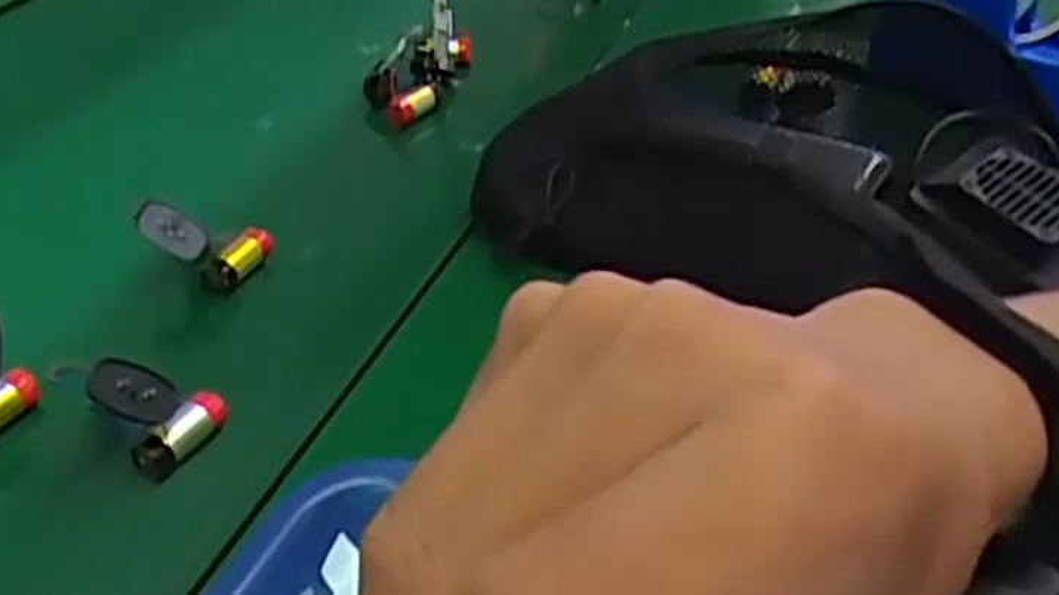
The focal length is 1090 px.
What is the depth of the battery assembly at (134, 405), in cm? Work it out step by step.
Edge pixels: (59, 364), (166, 478)
Physical size: about 5.7 cm
Apparent size = sqrt((166 - 59)^2 + (478 - 364)^2) = 156 px
Distance from the camera = focal length * physical size / apparent size = 1090 * 5.7 / 156 = 39.8 cm
